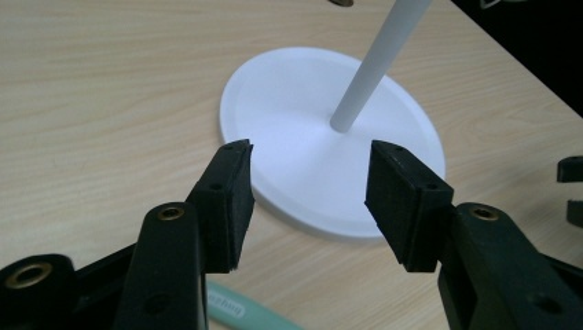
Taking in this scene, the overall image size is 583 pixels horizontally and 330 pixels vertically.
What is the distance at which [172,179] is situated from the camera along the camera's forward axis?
208 mm

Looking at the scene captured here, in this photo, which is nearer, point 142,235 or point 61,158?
point 142,235

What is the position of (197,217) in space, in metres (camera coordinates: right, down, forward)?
(-0.023, 0.013, 0.072)

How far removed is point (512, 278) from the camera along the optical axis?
0.175ft

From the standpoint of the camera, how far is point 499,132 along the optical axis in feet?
1.131

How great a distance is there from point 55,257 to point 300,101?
0.228 m

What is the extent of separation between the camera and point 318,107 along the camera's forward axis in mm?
270

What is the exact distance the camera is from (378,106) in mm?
294

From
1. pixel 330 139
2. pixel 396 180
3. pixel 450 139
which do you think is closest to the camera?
pixel 396 180

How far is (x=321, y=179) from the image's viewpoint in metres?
0.228

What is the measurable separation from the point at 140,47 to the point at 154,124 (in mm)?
92

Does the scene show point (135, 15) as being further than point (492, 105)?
No

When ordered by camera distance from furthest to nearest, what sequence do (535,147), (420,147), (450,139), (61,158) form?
(535,147) → (450,139) → (420,147) → (61,158)

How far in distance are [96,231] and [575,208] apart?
1.122 feet

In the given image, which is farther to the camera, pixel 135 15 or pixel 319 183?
pixel 135 15

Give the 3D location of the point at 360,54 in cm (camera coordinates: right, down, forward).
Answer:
(8.5, -13.3, 35.7)

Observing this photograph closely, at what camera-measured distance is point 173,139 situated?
8.89 inches

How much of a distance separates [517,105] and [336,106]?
28.3cm

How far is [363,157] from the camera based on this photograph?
9.90 inches

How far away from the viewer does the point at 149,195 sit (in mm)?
197

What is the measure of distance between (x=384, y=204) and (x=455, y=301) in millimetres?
36

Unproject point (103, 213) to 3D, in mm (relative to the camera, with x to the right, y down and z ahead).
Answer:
(-116, 31, 184)

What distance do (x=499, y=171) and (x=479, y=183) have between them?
4.0 cm
